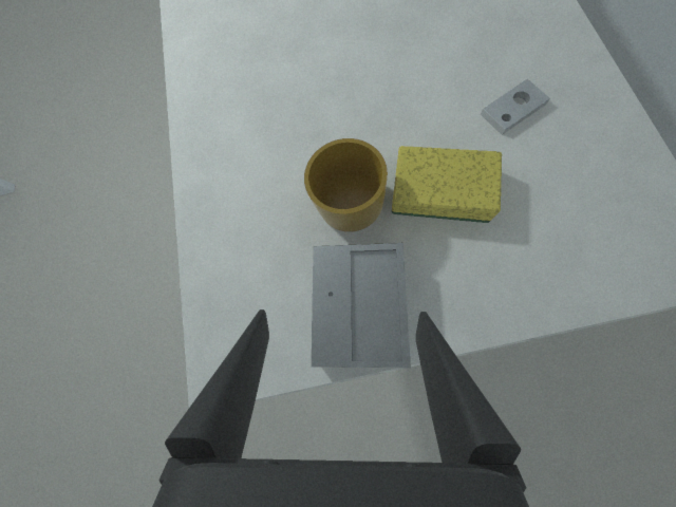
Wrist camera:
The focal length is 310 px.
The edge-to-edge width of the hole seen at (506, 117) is 11 mm.
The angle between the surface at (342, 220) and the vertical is 3°.
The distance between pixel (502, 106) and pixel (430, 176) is 132 mm.
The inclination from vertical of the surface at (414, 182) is 90°.
